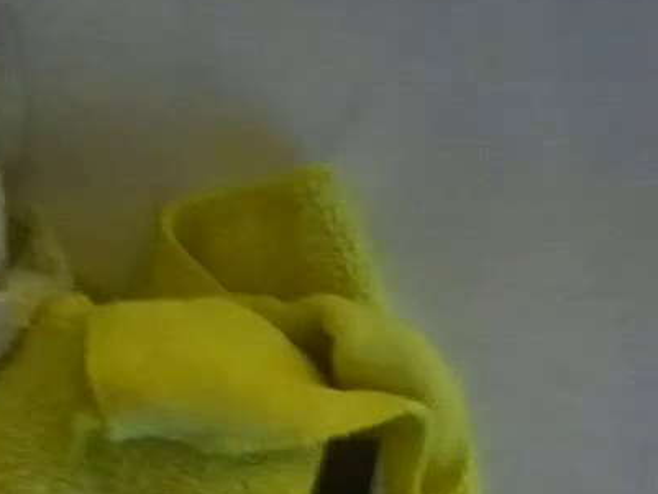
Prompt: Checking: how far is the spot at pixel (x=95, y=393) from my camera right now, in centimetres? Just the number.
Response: 28.6

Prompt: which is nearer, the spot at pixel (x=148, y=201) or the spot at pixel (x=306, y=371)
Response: spot at pixel (x=306, y=371)

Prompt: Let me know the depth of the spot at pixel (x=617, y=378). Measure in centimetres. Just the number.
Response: 34.4

